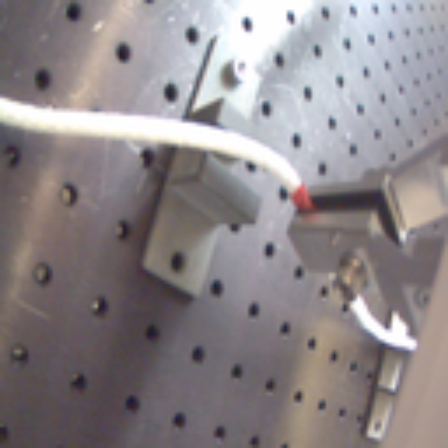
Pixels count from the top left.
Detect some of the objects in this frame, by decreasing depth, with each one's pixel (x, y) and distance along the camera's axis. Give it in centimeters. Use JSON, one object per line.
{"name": "small metal bracket", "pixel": [393, 362], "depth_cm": 26.3}
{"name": "small metal bracket", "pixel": [201, 194], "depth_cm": 14.0}

